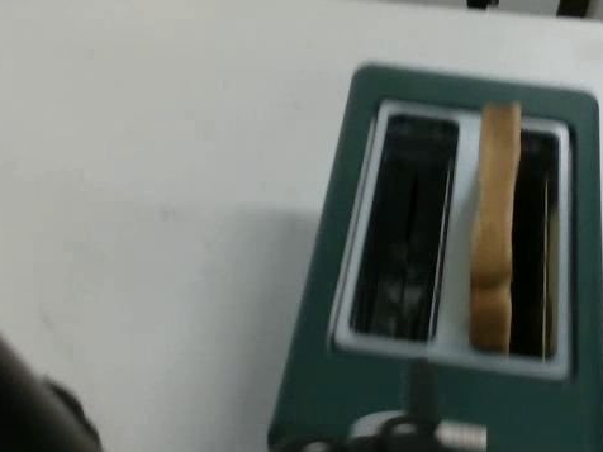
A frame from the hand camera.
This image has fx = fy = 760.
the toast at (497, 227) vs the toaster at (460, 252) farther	toaster
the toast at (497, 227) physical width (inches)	0.6
